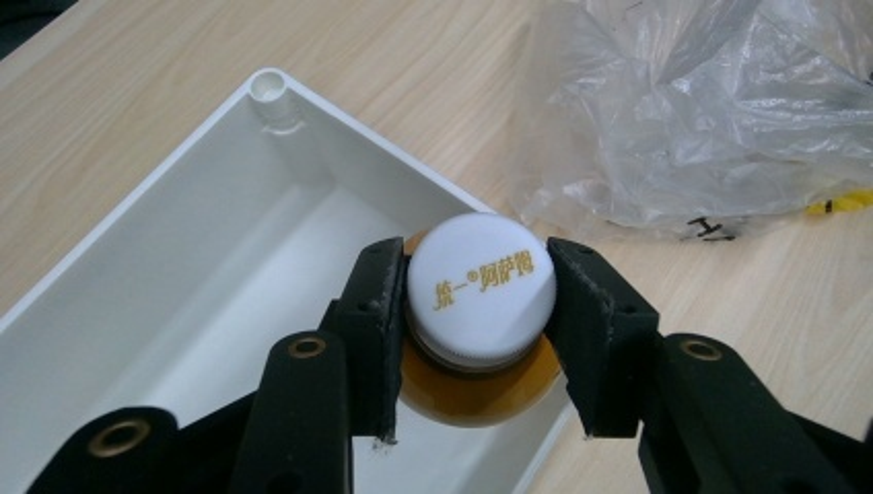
Moving the white cap near <495, 250> horizontally to reach the white tray near <206, 272>: right or left? Answer: left
To reach the white tray near <206, 272>, which is stationary, would the white cap near <495, 250> move closer to the camera or farther from the camera? Answer: farther
Is the white cap near <495, 250> wider than a width of 0.04 m? Answer: No
From the camera's view, to reach the white tray near <206, 272>, which way must the bottle travel horizontally? Answer: left
Destination is the white tray near <206, 272>. Moving the bottle there: closer to the camera or farther from the camera? Answer: farther
In the camera image, is the bottle up or down from the white cap near <495, 250>? Answer: down
To get the bottle onto the white tray near <206, 272>, is the required image direction down or up? Answer: up
